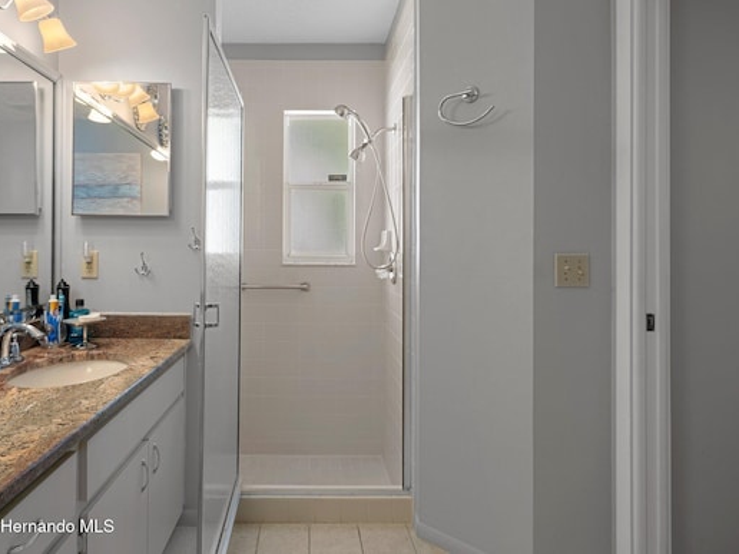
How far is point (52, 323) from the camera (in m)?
1.937
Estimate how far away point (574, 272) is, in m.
1.731
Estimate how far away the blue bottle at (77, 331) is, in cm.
197.9
